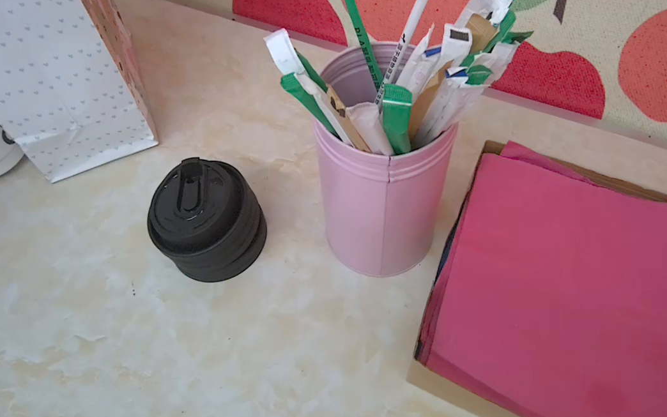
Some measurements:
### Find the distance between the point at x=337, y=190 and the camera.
The range from the camera to the point at x=337, y=190 is 31.2 centimeters.

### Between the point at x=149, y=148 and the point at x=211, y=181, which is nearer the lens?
Depth-wise, of the point at x=211, y=181 and the point at x=149, y=148, the nearer is the point at x=211, y=181.

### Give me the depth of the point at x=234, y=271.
The camera is separated from the point at x=234, y=271 by 39.0 centimeters.

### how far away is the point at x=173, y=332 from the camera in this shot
The depth of the point at x=173, y=332 is 37.3 centimeters.

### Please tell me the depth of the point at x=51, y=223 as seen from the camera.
The z-distance from the camera to the point at x=51, y=223 is 43.9 centimeters.

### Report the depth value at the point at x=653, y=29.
The point at x=653, y=29 sits 41.9 centimeters from the camera.

